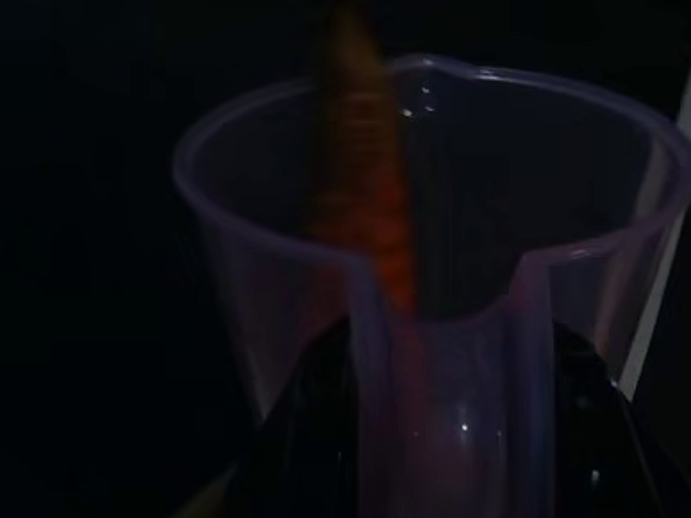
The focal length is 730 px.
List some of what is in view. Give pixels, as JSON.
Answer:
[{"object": "clear purple plastic jug", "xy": [431, 195]}, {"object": "orange carrot", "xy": [354, 140]}]

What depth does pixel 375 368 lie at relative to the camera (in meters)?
0.08

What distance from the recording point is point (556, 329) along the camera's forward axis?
0.09 meters

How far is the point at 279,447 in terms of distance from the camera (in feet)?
0.26

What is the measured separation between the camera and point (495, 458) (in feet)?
0.27

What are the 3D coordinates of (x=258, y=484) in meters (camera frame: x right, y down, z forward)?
(-0.009, 0.023, 0.075)

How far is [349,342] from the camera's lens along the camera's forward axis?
0.288 ft

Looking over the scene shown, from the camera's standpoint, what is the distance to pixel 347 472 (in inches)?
2.93

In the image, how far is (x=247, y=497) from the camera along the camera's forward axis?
0.07m

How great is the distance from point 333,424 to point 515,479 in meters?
0.02

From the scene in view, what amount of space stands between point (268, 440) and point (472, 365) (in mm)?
25

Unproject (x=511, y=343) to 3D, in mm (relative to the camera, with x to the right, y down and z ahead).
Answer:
(20, 10, 86)

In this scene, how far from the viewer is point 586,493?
7.0cm

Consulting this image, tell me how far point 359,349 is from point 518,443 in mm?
21
